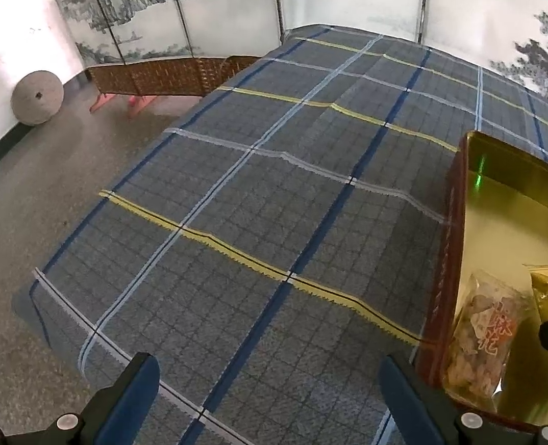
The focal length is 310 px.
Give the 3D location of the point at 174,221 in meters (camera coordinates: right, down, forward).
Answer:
(-0.084, -0.002, 0.258)

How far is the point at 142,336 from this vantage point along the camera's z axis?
7.65 inches

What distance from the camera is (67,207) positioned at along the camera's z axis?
1.279 metres

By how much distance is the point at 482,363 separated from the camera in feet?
0.464

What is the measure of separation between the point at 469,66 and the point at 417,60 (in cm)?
12.0

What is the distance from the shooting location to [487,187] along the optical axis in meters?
0.255

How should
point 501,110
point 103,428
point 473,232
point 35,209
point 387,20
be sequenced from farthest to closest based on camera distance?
point 35,209, point 387,20, point 501,110, point 473,232, point 103,428

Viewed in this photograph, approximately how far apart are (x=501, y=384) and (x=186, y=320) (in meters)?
0.218

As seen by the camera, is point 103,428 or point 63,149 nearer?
point 103,428

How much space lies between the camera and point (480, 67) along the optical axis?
457mm

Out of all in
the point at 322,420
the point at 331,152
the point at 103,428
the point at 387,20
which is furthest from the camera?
the point at 387,20

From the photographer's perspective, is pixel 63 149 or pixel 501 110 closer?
pixel 501 110

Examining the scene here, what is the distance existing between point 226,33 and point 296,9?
34.6cm

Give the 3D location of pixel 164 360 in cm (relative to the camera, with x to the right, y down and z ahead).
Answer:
(-7.2, 8.8, 18.3)

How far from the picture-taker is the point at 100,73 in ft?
5.382

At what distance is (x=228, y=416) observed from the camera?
0.158 meters

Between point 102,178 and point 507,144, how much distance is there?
155.0 centimetres

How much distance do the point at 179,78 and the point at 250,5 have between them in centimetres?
61.9

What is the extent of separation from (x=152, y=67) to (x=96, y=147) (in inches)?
21.57

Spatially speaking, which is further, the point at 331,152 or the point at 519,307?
the point at 331,152

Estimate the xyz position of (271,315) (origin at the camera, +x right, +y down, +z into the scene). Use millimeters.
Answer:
(-1, 60, 197)

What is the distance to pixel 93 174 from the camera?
1.400 metres

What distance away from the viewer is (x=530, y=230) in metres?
0.222
